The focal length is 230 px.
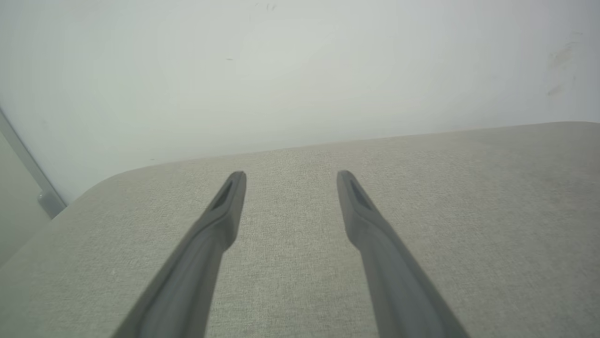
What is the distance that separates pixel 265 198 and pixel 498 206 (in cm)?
28.3

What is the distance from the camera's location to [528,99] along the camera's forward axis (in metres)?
0.60

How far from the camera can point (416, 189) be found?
0.30 meters

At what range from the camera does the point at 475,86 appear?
0.58m

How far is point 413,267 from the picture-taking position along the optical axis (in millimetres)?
63

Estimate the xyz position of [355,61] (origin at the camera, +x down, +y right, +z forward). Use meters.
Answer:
(-0.255, 0.132, 0.536)

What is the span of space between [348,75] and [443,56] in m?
0.23

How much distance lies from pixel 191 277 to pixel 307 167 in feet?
1.06

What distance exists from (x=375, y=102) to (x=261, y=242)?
0.48 metres

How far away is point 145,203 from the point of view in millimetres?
343

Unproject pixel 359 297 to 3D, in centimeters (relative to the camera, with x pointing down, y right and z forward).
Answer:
(10.9, 5.0, 19.7)

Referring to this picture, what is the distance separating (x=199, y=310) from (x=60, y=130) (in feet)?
2.73

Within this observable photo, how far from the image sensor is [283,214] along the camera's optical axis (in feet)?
0.94

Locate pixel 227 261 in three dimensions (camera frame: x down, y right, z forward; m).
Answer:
(0.094, -0.073, 0.236)

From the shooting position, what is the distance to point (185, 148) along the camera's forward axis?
63.6 centimetres

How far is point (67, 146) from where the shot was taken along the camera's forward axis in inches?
24.34

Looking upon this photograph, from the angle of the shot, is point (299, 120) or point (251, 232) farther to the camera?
point (299, 120)

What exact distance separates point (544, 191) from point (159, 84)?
73.7cm

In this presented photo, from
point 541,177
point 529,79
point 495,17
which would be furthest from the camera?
point 529,79

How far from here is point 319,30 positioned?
49.9 cm

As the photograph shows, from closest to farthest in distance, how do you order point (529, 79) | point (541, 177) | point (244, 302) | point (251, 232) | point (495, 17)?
point (244, 302) → point (251, 232) → point (541, 177) → point (495, 17) → point (529, 79)

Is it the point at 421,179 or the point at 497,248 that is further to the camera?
the point at 421,179
